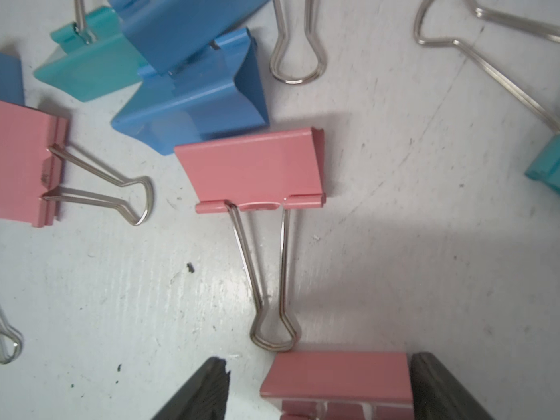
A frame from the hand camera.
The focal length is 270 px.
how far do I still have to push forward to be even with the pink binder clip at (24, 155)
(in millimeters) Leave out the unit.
50

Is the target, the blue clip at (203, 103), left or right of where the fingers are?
left

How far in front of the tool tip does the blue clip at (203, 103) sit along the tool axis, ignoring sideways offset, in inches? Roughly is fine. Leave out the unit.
1

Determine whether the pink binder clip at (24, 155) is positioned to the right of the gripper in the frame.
Nope.

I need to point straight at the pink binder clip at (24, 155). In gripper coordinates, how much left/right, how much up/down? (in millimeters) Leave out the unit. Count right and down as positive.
-123, -56

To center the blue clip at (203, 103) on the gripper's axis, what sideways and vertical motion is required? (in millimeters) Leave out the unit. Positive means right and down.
-35, -78

